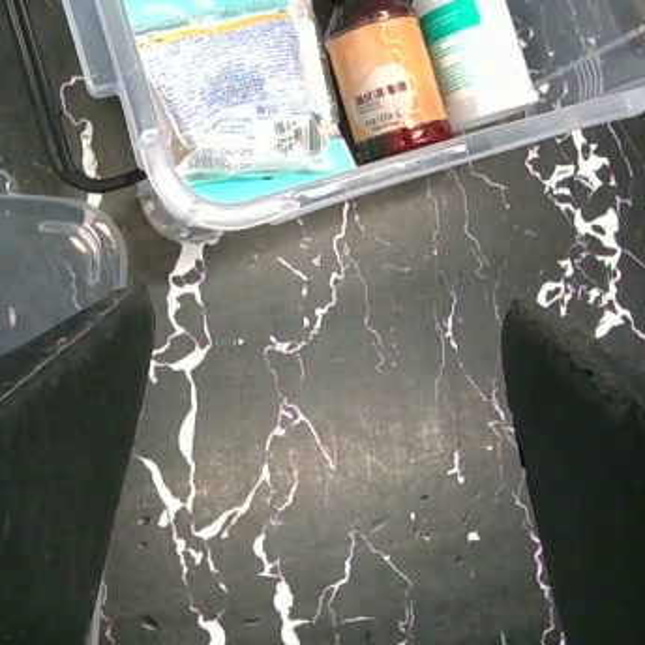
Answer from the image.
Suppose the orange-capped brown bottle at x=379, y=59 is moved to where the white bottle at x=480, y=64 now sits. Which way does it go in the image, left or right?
right
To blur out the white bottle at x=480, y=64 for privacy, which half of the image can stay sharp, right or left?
left
